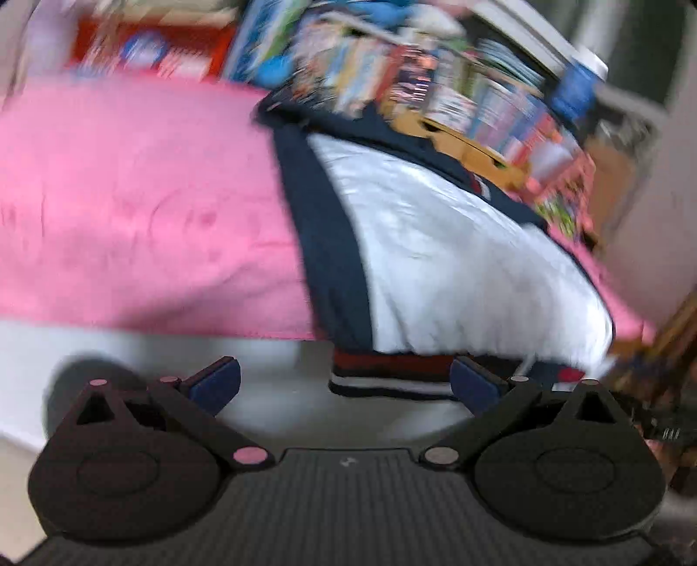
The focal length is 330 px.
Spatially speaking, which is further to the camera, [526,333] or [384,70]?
[384,70]

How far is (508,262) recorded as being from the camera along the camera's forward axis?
24.0 cm

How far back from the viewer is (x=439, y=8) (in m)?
0.571

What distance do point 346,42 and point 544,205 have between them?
0.613 metres

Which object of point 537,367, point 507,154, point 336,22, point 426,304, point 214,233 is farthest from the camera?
point 507,154

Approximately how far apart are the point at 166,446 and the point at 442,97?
790 millimetres

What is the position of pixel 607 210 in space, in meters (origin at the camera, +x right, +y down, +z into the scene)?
(0.725, -0.199, 0.680)

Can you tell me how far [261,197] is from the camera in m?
0.208

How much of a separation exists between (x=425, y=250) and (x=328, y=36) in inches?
24.15

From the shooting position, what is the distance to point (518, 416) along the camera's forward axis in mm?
71

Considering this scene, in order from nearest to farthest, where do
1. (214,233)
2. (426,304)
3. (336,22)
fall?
(214,233), (426,304), (336,22)

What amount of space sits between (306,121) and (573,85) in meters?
0.873

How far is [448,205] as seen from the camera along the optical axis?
1.001 feet

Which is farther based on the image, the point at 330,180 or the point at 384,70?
the point at 384,70

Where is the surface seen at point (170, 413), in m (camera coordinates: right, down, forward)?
(-0.046, 0.034, 0.071)

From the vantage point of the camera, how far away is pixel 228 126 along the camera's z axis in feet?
1.066

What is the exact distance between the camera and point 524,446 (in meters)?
0.056

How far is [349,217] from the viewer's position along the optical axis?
0.676ft

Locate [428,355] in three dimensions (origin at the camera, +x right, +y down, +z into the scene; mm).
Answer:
(51, 47, 199)

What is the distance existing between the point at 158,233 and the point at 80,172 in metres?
0.094

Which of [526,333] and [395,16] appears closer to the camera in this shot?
[526,333]

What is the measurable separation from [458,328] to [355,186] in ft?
0.425

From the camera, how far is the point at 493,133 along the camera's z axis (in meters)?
0.745
